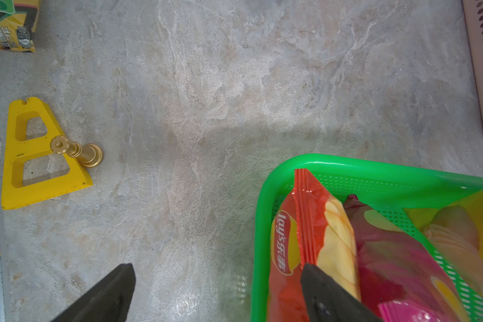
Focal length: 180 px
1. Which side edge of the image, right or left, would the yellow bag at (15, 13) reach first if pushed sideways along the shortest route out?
left
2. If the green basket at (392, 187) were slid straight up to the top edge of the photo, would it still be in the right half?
yes
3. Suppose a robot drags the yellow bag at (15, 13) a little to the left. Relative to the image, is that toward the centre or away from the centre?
away from the centre
